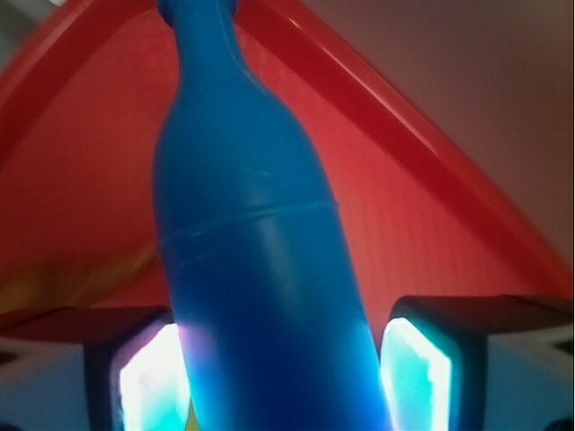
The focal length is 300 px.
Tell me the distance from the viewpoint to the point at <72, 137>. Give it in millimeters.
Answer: 126mm.
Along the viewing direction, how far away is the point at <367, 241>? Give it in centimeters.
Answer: 15.4cm.
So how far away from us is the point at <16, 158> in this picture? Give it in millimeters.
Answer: 122mm.
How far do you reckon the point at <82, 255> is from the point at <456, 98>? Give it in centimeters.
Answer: 19.3cm.
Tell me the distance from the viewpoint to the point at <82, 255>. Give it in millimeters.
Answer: 127mm.
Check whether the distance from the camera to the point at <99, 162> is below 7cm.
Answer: No.
